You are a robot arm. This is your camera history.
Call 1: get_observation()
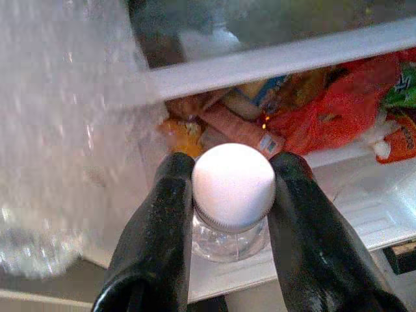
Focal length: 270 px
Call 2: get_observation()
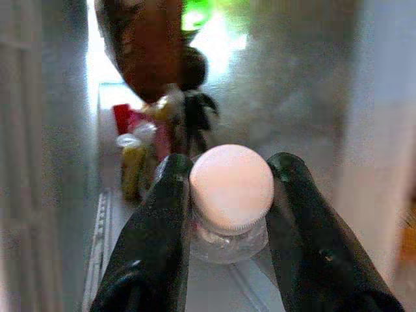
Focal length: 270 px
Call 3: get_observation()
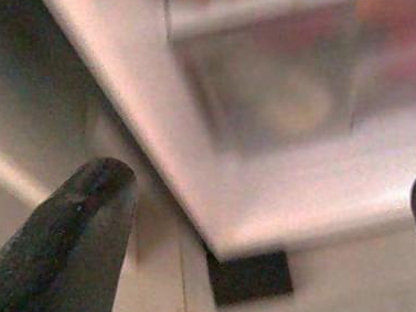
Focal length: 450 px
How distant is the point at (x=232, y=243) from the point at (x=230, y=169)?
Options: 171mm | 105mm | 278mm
105mm
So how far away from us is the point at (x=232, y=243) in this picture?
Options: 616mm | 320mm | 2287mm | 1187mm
616mm
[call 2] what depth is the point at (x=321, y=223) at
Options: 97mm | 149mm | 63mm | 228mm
63mm
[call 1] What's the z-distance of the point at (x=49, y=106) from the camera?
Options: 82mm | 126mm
126mm
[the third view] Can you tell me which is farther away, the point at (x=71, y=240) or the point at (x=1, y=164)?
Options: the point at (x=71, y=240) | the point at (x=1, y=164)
the point at (x=1, y=164)
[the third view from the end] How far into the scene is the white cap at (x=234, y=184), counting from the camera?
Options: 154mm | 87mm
87mm
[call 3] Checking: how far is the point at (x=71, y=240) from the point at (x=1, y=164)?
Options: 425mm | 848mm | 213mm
425mm
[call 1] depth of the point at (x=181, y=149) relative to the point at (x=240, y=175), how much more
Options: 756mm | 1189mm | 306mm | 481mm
306mm
